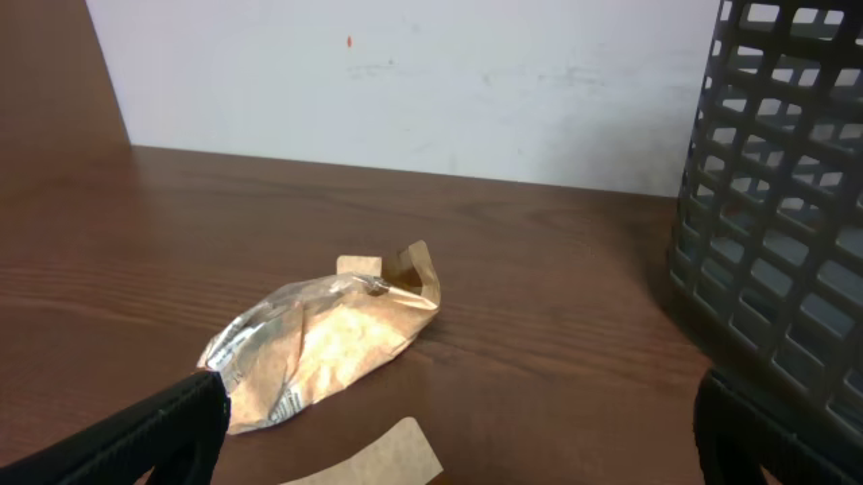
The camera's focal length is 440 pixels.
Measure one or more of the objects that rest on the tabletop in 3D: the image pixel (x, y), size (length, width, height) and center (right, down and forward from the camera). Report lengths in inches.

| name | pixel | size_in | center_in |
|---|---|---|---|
| crumpled plastic paper bag | [304, 344] | [6.4, 5.1, 2.8] | [-3.1, 1.7, 12.6] |

